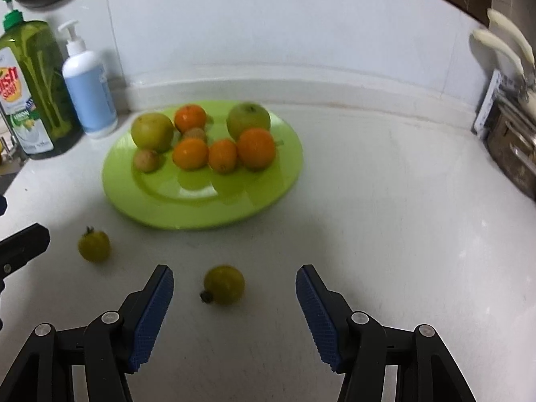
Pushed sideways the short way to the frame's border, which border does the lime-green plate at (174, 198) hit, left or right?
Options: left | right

left

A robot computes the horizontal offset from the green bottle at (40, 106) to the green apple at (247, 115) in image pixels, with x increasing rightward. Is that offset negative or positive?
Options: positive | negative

positive

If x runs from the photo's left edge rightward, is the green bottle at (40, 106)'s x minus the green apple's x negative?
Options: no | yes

yes

